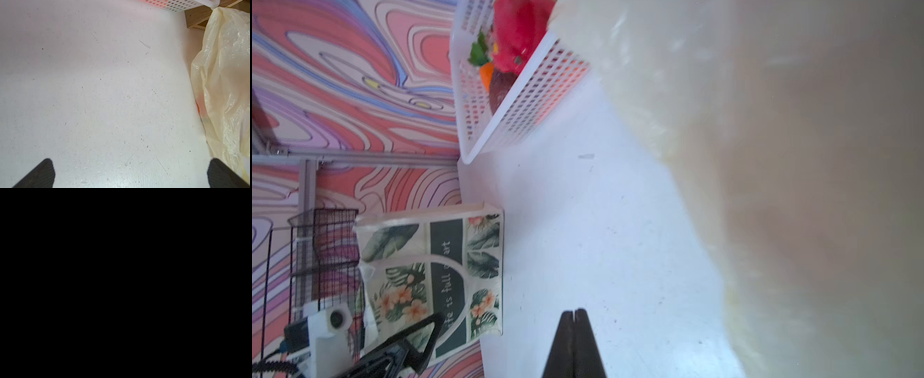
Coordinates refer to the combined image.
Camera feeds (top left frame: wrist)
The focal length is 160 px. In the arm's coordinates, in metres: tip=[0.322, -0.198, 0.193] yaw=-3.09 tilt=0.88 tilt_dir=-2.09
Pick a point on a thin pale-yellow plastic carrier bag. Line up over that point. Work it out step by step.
Thin pale-yellow plastic carrier bag: at (234, 66)
Where the gripper would land: (64, 140)
Gap right in the picture ~ 0.326 m
Gap up in the picture ~ 0.135 m
Picture right, in the arm's axes = (cos(yaw), sin(yaw)) = (cos(-3.09), sin(-3.09)) = (-0.999, -0.052)
Picture up, in the arm's axes = (-sin(yaw), cos(yaw)) = (0.052, -0.999)
Move = gap right * picture right + gap up * picture up = 0.326 * (-0.999, -0.052) + 0.135 * (0.052, -0.999) = (-0.319, -0.152) m
Goal = tip + move = (0.322, -0.198) + (-0.319, -0.152) = (0.003, -0.350) m
Length of the move = sqrt((-0.319)**2 + (-0.152)**2) = 0.353 m
Lined up to begin with (within 0.02 m)? 0.353 >= 0.02, so no
